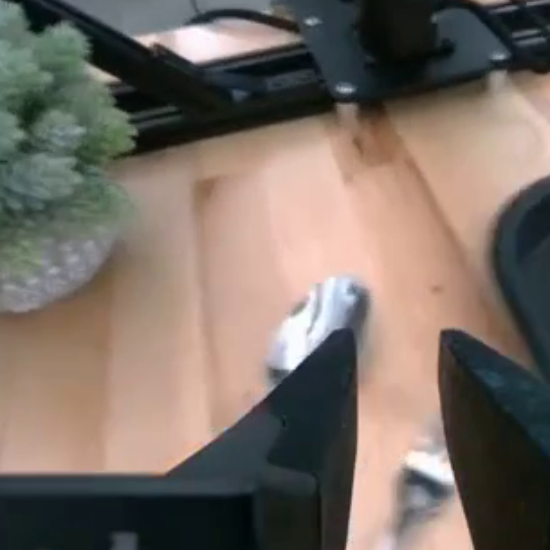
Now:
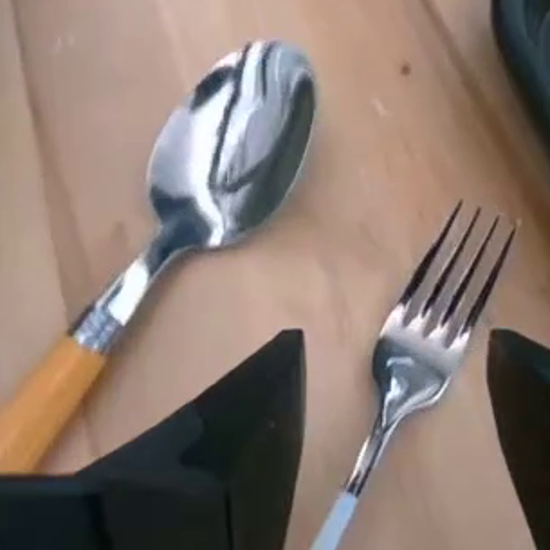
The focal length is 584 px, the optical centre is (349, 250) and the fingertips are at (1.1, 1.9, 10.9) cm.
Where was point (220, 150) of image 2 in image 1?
[310, 342]
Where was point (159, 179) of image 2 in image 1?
[271, 359]
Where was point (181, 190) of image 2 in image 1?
[282, 365]
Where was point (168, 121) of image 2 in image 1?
[279, 326]
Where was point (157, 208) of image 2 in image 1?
[270, 375]
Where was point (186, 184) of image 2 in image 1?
[285, 362]
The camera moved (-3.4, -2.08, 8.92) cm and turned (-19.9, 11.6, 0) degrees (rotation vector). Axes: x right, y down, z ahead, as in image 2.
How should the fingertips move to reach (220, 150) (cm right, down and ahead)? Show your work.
In image 1: (310, 342)
Lens distortion: small
Without the rotation = (310, 342) rotated by (19.9, -11.6, 0) degrees = (186, 136)
Disparity in x = 186 - 220 = -34 px
Pixels from centre = 186 - 349 = -163 px
Depth = (focal length * move right - pixels from centre * move ahead) / disparity = (584 * (-3.4) - (-163) * 8.92) / (-34) = (-1985.6 - (-1453.96)) / (-34) = -531.64 / (-34) = 15.6 cm
Right of the camera = (x - centre x) * depth / focal length = (220 - 349) * 15.6 / 584 = -3.4 cm
Down from the camera = (y - centre y) * depth / focal length = (150 - 250) * 15.6 / 584 = -2.7 cm
Offset = (right, down, depth) - fingertips = (-3.4, -2.7, 15.6) - (1.1, 1.9, 10.9) = (-4.5, -4.6, 4.7) cm
Would the fingertips close on that exact spot? no
